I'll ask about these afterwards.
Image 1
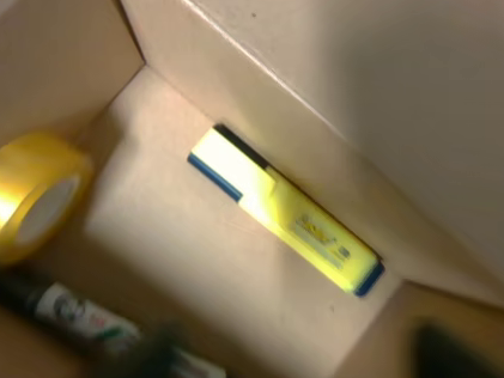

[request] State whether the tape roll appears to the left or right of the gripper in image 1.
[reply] Left
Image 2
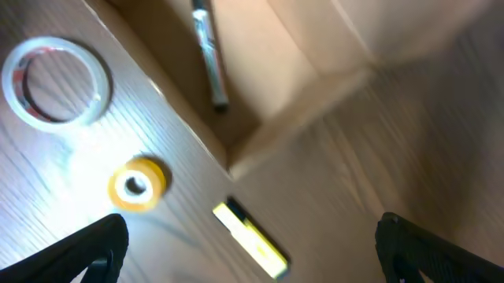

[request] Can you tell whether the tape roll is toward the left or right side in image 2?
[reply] Left
